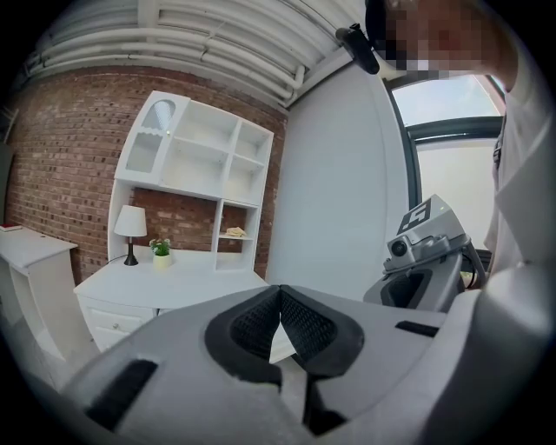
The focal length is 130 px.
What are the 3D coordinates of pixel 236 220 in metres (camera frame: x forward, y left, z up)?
(1.188, 0.387, 0.011)

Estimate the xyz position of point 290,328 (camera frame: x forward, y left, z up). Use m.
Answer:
(0.082, -0.009, -0.081)

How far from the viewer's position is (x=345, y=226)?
750mm

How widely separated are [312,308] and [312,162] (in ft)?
3.788

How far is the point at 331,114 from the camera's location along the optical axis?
0.906 m

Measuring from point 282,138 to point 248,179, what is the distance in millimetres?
767

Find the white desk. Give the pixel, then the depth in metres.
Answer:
[182, 282], 0.587 metres

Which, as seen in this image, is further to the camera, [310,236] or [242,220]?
[242,220]

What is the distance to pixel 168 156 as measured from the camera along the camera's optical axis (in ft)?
2.088

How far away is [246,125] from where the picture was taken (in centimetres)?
91.2

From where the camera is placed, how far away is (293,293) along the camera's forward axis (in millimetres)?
89

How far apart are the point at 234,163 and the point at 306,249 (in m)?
0.902

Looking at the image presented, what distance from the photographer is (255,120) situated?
1.260 metres

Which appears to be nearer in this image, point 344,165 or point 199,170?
point 344,165

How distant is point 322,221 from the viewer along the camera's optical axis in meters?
0.895

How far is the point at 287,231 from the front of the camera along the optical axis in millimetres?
1193

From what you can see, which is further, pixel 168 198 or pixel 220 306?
pixel 168 198

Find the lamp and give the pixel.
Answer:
(130,222)

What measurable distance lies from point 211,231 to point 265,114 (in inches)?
57.93
